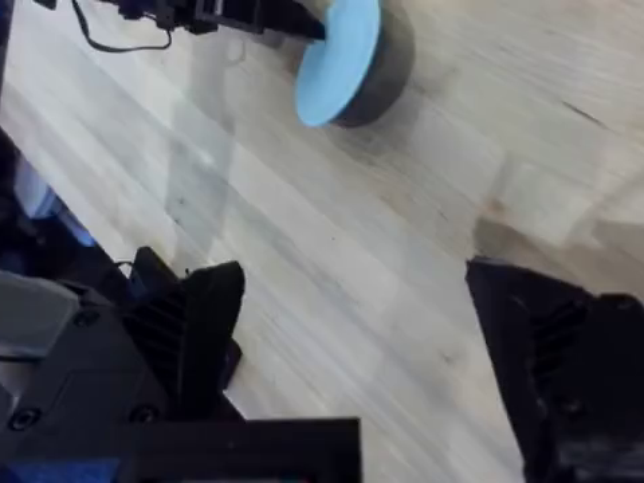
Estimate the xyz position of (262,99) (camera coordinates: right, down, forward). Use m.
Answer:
(-0.058, -0.139, 0.485)

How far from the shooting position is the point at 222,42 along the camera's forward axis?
20.04 inches

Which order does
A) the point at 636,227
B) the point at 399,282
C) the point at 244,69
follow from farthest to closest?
the point at 244,69 → the point at 399,282 → the point at 636,227

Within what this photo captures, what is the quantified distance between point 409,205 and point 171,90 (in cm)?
33.1

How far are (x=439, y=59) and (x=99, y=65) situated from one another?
481 mm

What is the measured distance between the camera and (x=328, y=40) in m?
0.416

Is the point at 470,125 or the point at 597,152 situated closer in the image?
the point at 597,152

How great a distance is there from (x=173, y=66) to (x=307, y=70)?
208 mm

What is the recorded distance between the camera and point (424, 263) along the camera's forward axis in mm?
397

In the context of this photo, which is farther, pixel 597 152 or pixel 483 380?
pixel 483 380

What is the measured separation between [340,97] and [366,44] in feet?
0.141

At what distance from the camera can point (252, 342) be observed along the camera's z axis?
1.774 ft

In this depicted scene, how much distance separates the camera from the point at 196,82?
54.1cm

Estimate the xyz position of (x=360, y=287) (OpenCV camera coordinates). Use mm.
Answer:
(35, 42, 441)

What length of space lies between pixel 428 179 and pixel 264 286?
21.7 centimetres

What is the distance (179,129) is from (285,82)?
168mm

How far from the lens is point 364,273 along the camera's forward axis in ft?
1.431

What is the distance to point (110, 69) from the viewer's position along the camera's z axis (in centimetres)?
63.9

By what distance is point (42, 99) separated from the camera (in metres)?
0.758

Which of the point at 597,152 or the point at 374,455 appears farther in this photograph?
the point at 374,455

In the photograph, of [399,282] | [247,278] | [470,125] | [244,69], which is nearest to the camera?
[470,125]

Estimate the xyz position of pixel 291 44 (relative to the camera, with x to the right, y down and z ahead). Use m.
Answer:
(-0.027, -0.182, 0.453)

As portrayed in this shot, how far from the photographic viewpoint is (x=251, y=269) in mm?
526
